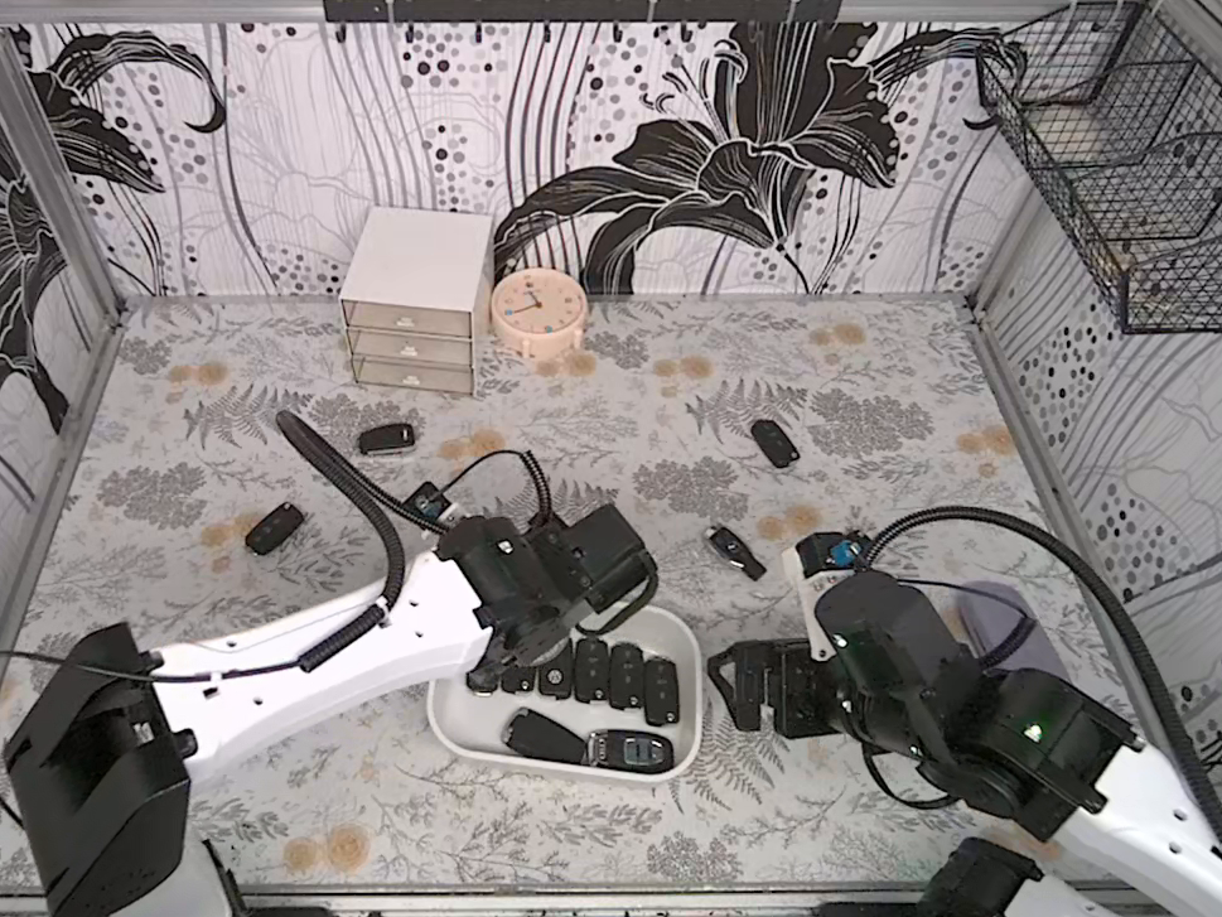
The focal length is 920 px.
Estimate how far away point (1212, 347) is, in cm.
88.3
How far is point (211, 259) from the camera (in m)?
1.213
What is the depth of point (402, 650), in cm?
50.2
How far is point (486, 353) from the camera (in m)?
1.179
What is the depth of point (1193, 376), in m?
0.911
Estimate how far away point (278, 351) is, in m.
1.180
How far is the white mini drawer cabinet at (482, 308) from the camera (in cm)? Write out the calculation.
Edge pixels: (474, 399), (489, 216)
Actual size ~ 22.6 cm
Size in pixels = sqrt((489 - 474)**2 + (399 - 216)**2) = 184 px
Distance from the camera = focal length * actual size / size in pixels = 920 * 22.6 / 184 = 113.0 cm
